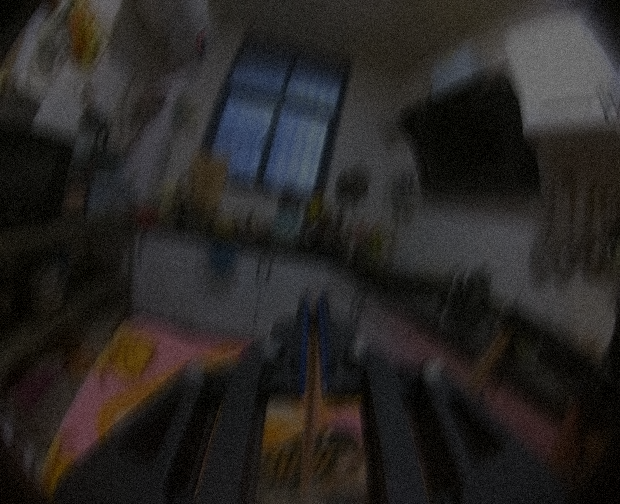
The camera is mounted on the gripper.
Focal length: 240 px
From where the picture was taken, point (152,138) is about 1.30 metres away.
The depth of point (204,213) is 1.67 metres.
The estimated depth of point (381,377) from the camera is 0.06 metres.
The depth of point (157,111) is 1.26 metres.
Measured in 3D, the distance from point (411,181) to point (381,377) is 1.90 metres.
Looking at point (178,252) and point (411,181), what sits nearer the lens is point (178,252).
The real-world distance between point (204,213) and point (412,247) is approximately 1.55 metres.
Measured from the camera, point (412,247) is 1.58 metres away.
